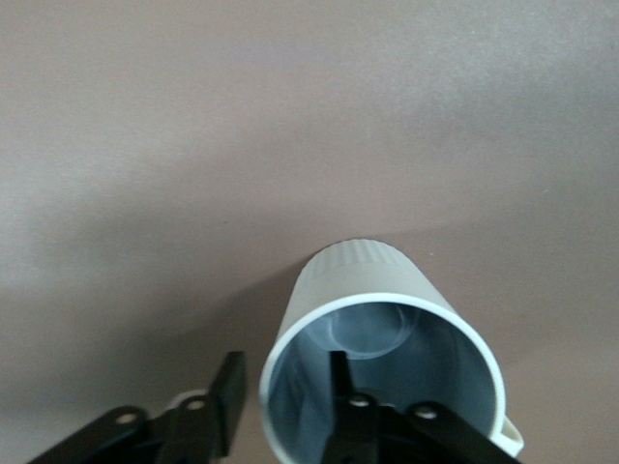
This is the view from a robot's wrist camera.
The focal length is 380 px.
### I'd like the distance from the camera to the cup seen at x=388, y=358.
212 millimeters

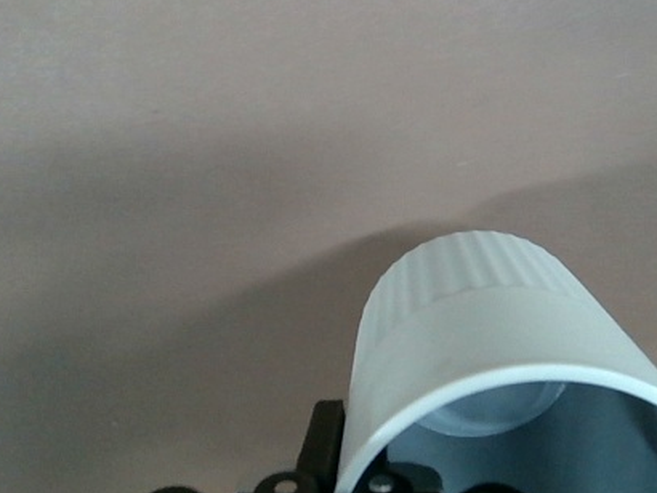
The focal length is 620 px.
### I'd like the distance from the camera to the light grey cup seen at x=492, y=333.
125 millimeters

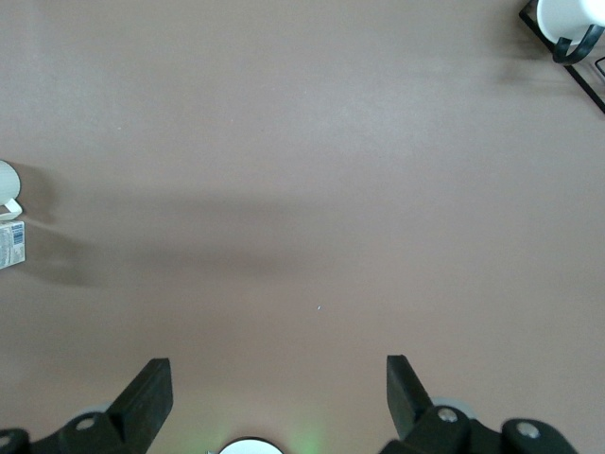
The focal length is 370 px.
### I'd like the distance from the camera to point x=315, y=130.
576 millimeters

